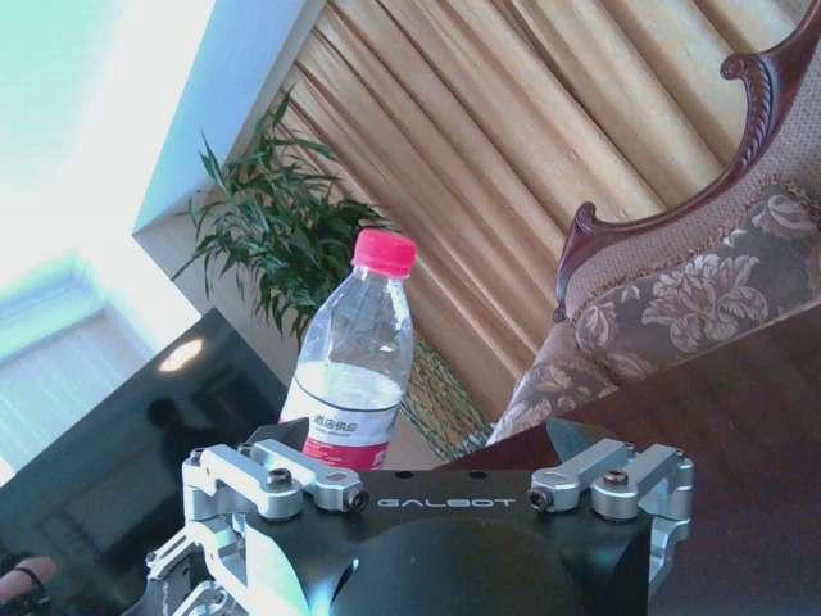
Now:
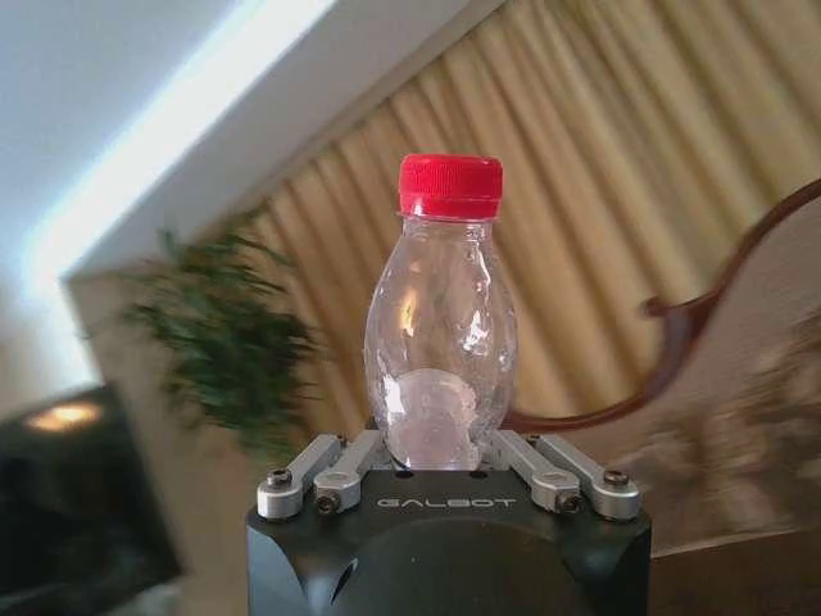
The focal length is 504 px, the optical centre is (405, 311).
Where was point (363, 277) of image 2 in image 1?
[408, 139]
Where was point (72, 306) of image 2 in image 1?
[147, 256]
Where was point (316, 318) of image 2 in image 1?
[369, 196]
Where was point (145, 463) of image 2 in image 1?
[267, 372]
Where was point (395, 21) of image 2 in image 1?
out of view
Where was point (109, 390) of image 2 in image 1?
[210, 320]
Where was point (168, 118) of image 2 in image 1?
[158, 34]
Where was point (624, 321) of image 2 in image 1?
[697, 95]
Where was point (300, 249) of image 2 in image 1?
[332, 131]
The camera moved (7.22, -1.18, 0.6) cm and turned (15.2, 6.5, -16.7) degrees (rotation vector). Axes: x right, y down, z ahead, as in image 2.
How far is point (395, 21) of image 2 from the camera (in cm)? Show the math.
Same point in image 1: out of view, so can't triangulate
Depth ≈ 189.1 cm
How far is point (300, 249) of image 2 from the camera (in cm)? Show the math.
Same point in image 1: (332, 131)
Lens distortion: small
Corrected for the turn = (332, 131) rotated by (-15.2, -6.5, 16.7) degrees = (313, 248)
Parallax in x = 313 − 300 = 13 px
Pixels from centre = 313 − 405 = -92 px
Depth = (focal length × move right − pixels from centre × move ahead) ÷ parallax = (504 × 7.22 − (-92) × 0.6) ÷ 13 = (3638.88 − (-55.2)) ÷ 13 = 3694.08 ÷ 13 = 284.2 cm
